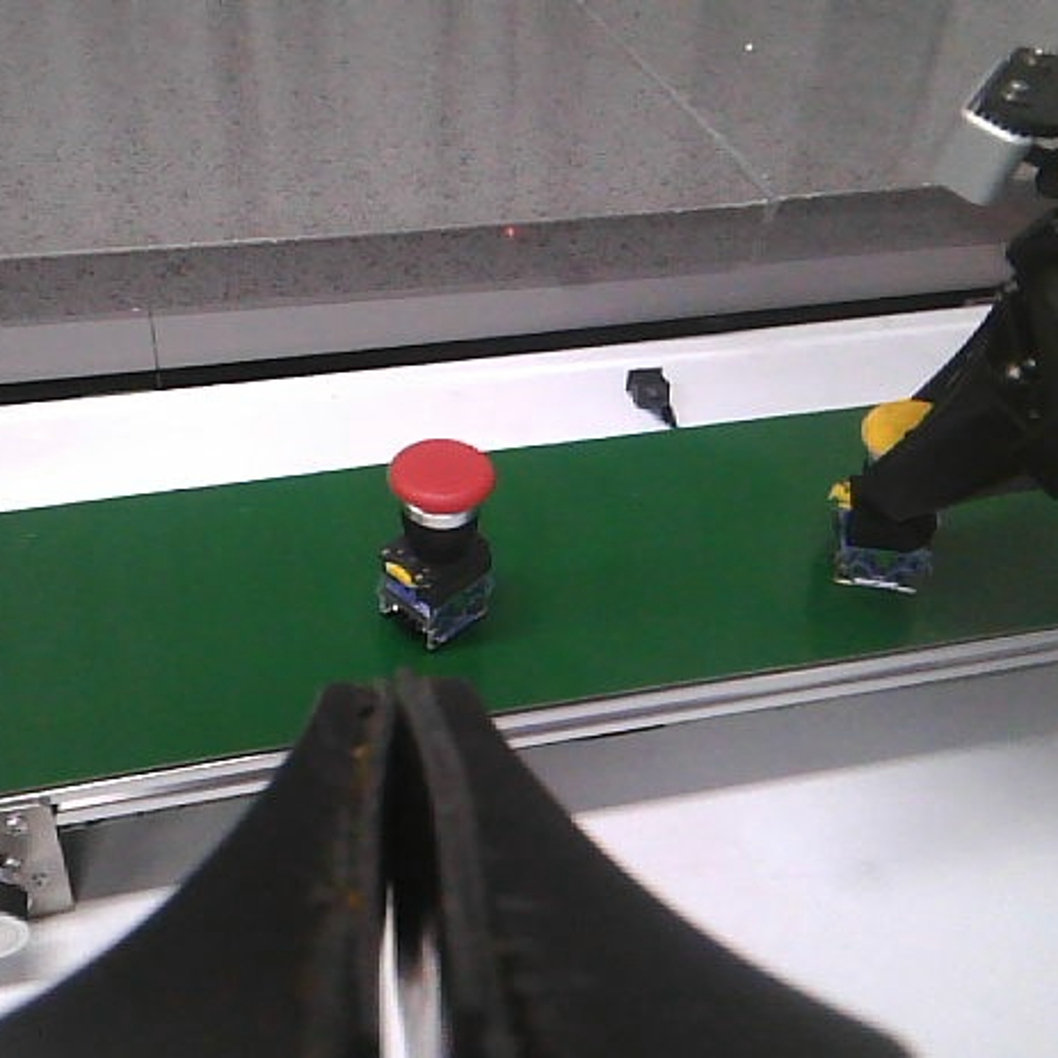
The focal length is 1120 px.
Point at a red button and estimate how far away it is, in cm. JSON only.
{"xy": [444, 478], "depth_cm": 38.4}
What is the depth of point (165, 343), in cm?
66.4
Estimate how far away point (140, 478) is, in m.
0.611
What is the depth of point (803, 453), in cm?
52.0
